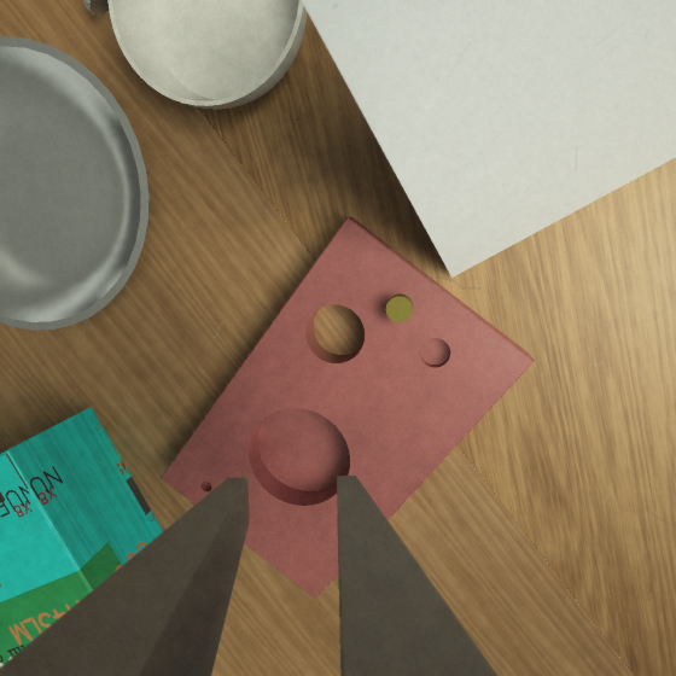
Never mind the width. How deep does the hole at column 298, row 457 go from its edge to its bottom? 11 millimeters
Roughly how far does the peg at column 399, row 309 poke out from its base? 6 millimeters
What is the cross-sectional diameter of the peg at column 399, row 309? 9 millimeters
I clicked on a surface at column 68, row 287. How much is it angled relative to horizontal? 34 deg
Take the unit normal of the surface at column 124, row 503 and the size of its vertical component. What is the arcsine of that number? 0 deg
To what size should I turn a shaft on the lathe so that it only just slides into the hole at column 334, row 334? 21 millimeters
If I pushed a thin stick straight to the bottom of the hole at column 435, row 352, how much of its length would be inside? 4 millimeters
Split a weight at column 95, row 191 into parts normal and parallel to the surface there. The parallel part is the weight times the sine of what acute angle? 0 deg
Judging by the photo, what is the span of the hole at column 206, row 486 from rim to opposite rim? 4 millimeters
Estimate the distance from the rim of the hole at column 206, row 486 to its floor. 4 millimeters
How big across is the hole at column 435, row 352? 10 millimeters
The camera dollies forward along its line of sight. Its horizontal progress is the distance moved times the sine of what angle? 15 deg
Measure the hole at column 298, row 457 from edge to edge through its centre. 39 millimeters
